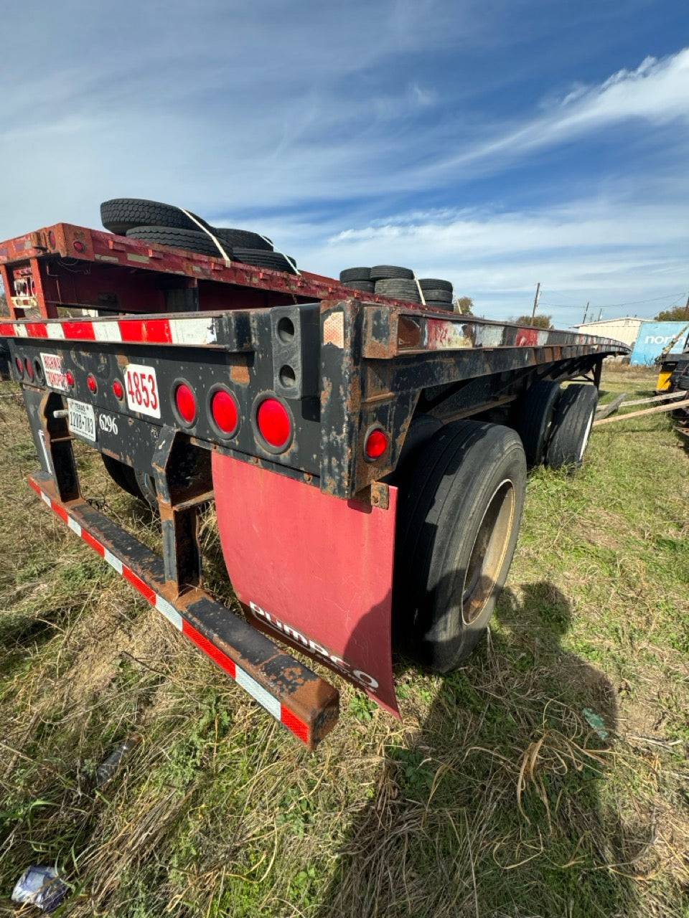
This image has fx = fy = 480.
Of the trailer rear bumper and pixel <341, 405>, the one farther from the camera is the trailer rear bumper.
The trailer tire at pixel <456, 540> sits 1.80 metres from the camera.
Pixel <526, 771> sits 1.90 metres from the camera.
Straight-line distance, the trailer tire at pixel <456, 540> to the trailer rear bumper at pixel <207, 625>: 0.93 metres.
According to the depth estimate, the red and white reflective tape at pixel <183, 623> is 1.72 metres from the camera.
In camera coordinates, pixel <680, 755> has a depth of 2.01 metres.
